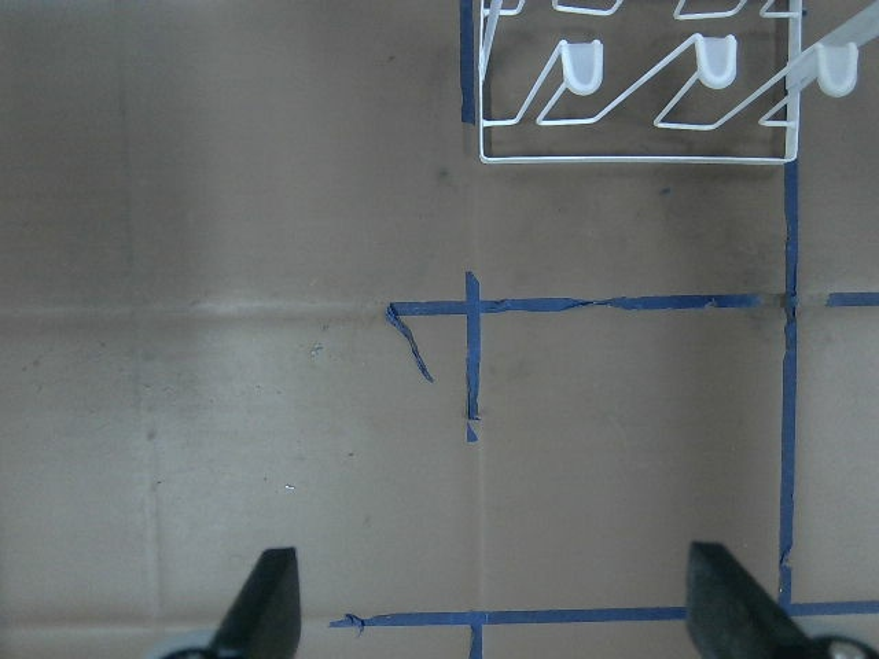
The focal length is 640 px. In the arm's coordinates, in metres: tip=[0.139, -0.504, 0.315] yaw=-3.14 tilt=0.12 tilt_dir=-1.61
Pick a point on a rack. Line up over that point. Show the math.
Rack: at (632, 153)
Spot straight below the gripper: (458, 407)
Offset right in the picture ≈ 0.132 m
Offset up in the picture ≈ 0.186 m
Picture right, in the arm's axes = (cos(yaw), sin(yaw)) = (cos(-3.14), sin(-3.14)) = (-1.000, -0.002)
Picture up, in the arm's axes = (-sin(yaw), cos(yaw)) = (0.002, -1.000)
Move = offset right * picture right + offset up * picture up = 0.132 * (-1.000, -0.002) + 0.186 * (0.002, -1.000) = (-0.132, -0.186) m
New position = tip + move = (0.139, -0.504) + (-0.132, -0.186) = (0.007, -0.690) m
Length of the move = sqrt((-0.132)^2 + (-0.186)^2) = 0.228 m
Lined up before moving (within 0.02 m)? 0.228 >= 0.02, so no
